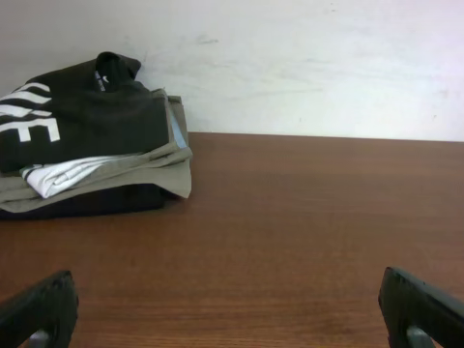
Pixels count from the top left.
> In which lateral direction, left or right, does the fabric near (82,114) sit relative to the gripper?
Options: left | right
left
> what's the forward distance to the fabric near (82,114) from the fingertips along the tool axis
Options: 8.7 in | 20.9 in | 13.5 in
13.5 in
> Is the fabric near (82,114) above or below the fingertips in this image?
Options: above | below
above
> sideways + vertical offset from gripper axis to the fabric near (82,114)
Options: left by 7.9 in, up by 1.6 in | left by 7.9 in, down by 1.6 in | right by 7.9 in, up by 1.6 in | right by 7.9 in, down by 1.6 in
left by 7.9 in, down by 1.6 in
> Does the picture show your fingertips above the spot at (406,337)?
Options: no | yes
yes
